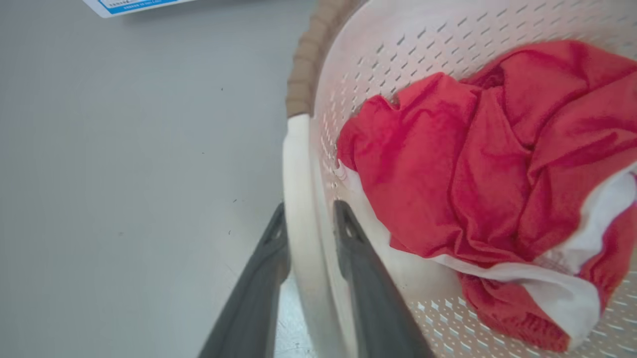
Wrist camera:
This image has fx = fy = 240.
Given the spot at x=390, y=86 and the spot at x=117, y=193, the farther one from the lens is the spot at x=117, y=193.
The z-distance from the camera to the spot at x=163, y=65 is 8.8 in.
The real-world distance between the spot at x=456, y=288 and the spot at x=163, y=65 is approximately 12.9 in.
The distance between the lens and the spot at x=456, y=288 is 7.9 in.
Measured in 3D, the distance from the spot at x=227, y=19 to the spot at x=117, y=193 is 7.6 in.
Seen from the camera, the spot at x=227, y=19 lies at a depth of 8.9 in.
